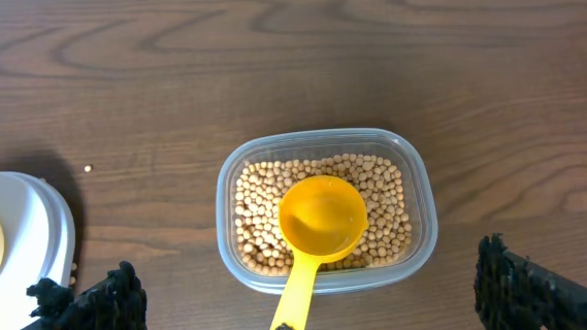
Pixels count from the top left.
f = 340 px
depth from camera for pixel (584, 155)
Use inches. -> 13.1 inches
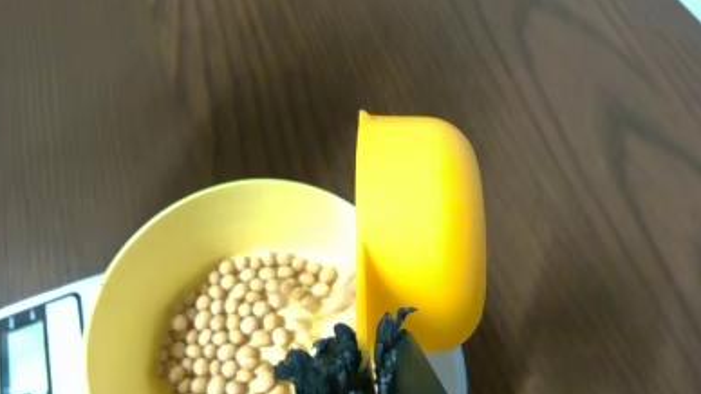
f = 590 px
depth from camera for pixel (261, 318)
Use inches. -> 9.7 inches
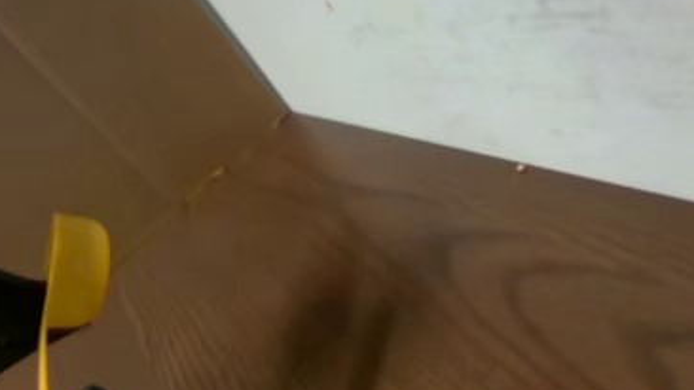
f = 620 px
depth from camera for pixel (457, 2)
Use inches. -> 16.9 inches
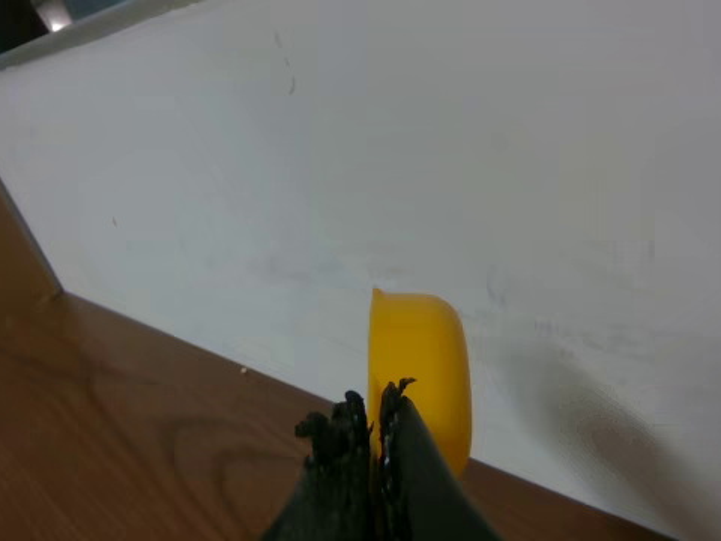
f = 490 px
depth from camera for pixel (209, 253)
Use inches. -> 19.0 inches
